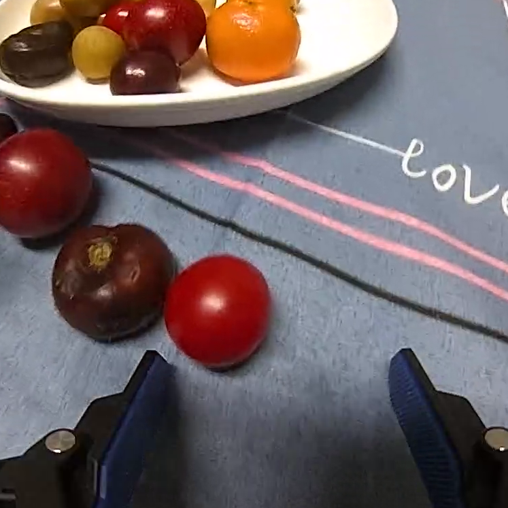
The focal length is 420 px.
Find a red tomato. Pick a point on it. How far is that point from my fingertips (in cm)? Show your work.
Where the fingertips would meet: pixel (284, 366), depth ≈ 12.9 cm
Red tomato: pixel (219, 299), depth ≈ 11.1 cm
Ahead = object depth − fingertip depth = 11.1 − 12.9 = -1.8 cm
Right of the fingertips ≈ -1.7 cm
Down from the fingertips ≈ -2.3 cm
Straight-line distance = √(ahead² + right² + down²) = √((-1.8)² + (-1.7)² + (-2.3)²) = 3.4 cm
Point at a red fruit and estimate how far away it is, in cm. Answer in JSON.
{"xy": [39, 179], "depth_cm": 12.3}
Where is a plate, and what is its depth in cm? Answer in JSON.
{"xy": [348, 20], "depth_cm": 22.8}
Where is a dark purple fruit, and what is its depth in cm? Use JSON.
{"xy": [110, 275], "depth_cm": 11.6}
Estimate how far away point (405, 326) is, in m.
0.136
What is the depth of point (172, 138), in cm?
17.8
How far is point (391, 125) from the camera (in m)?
0.191
